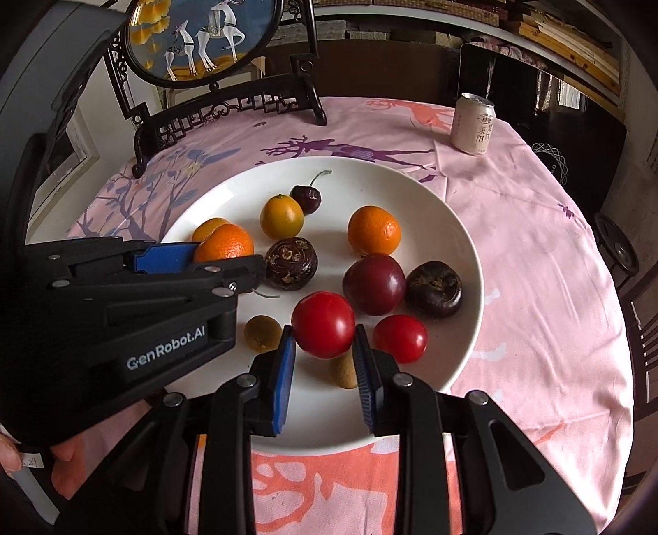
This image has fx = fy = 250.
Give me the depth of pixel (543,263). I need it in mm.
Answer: 181 mm
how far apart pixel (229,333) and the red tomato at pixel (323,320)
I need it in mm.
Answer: 45 mm
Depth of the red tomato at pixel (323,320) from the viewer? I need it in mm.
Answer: 107 mm
